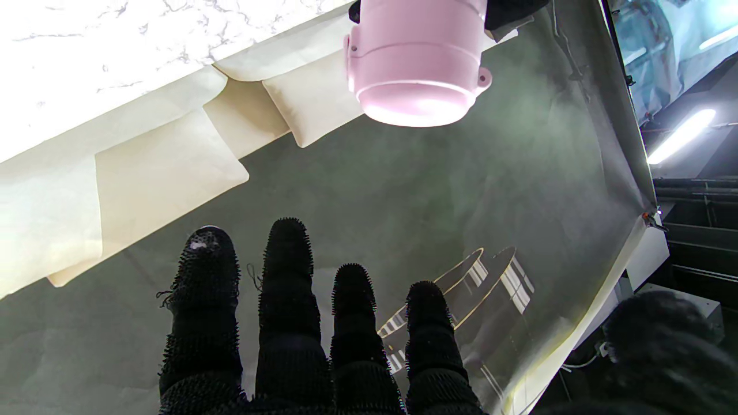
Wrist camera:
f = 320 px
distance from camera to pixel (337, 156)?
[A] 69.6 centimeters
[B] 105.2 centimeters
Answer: A
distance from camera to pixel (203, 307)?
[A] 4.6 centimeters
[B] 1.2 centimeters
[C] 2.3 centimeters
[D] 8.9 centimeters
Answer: D
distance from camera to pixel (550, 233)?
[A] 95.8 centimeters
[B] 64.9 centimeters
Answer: A
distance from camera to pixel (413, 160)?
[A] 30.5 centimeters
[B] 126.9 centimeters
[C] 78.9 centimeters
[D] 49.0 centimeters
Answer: C
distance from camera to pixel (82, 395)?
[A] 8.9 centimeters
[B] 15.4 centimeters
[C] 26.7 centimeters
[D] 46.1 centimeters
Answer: D
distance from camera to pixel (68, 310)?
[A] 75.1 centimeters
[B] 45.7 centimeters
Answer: B
